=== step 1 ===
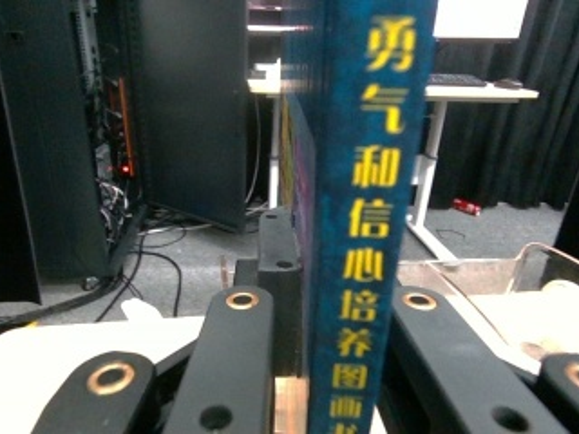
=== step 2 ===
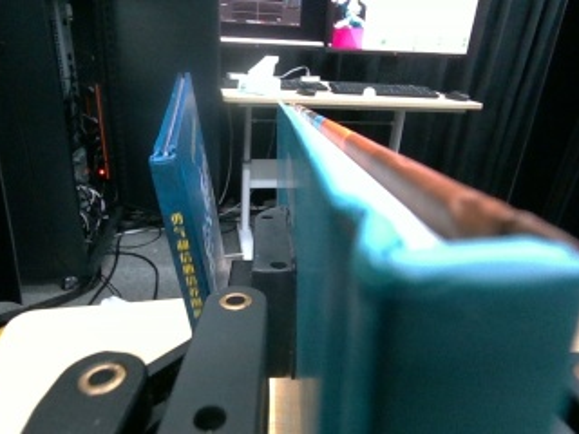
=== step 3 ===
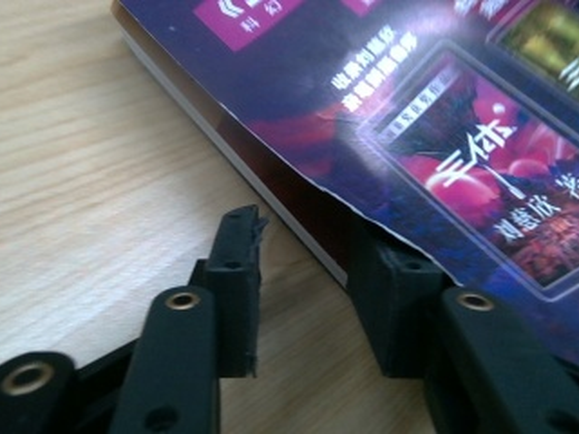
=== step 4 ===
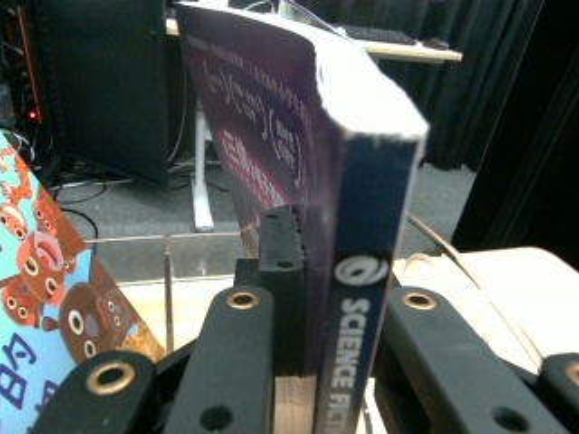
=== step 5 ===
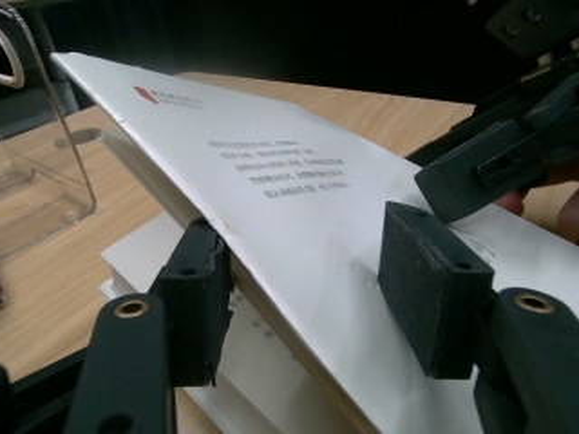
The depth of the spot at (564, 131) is 0.5 feet.
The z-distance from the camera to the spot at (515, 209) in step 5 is 0.7 feet.
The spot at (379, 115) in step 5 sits 1.4 feet from the camera.
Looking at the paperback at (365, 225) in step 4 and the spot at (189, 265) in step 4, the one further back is the spot at (189, 265) in step 4.
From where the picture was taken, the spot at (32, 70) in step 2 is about 3.8 feet away.
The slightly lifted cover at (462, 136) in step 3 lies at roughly 0.3 feet from the camera.
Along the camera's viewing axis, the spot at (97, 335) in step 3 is 0.3 feet out.
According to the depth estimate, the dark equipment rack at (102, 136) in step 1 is 5.4 feet from the camera.
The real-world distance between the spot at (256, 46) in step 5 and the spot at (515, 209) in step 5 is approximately 4.1 feet.
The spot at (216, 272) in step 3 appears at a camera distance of 0.2 feet.
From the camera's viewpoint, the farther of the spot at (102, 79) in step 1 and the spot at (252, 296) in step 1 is the spot at (102, 79) in step 1.
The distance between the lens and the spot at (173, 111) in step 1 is 5.4 feet.
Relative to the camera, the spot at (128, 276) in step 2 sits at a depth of 5.3 feet.
